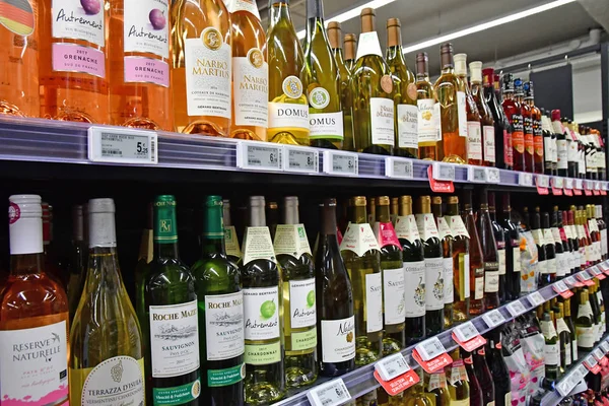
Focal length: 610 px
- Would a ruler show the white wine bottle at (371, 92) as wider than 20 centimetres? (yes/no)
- No.
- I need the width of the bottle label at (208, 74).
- 5.7 centimetres.
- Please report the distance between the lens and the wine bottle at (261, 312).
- 85.2 centimetres.
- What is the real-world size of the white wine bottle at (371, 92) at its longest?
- 28.8 centimetres.
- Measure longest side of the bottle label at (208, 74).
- 11.2 centimetres.
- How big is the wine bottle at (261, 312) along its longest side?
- 29.4 centimetres.
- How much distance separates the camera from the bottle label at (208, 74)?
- 78.0 centimetres.
